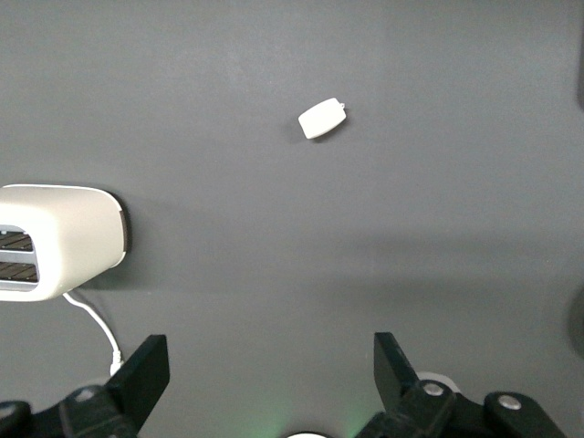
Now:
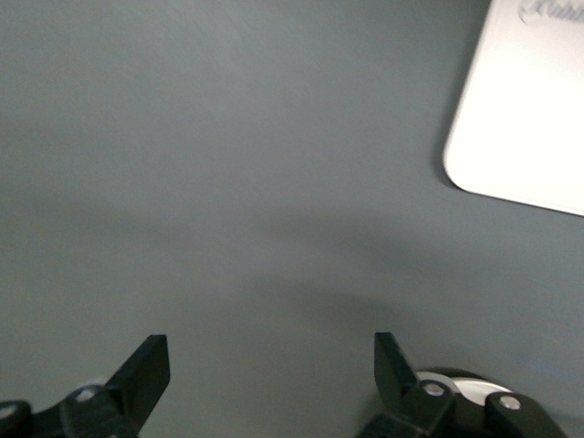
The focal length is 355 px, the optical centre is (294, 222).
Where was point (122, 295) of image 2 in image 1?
[374, 268]
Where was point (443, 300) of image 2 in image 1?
out of view
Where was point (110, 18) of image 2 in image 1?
[342, 84]
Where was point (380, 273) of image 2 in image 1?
[566, 198]
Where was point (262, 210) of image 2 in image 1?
[465, 177]
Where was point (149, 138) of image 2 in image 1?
[378, 151]
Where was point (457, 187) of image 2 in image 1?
out of view
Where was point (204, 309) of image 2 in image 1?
[436, 263]
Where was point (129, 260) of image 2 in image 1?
[376, 241]
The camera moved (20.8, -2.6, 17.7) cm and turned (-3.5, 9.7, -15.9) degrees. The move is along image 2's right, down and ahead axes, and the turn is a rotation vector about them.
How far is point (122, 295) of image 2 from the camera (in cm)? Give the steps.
In image 1: (374, 268)
Lens distortion: small
With the camera's turn undone = (374, 268) rotated by (3.5, -9.7, 15.9) degrees = (301, 257)
Disparity in x = 301 − 122 = 179 px
Pixels from centre = 301 − 294 = 7 px
Depth = (focal length × move right − pixels from centre × move ahead) ÷ disparity = (355 × 20.8 − 7 × 17.7) ÷ 179 = (7384 − 123.9) ÷ 179 = 7260.1 ÷ 179 = 40.6 cm
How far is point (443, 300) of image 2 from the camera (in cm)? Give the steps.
In image 1: out of view, so can't triangulate
Estimated depth ≈ 39.8 cm
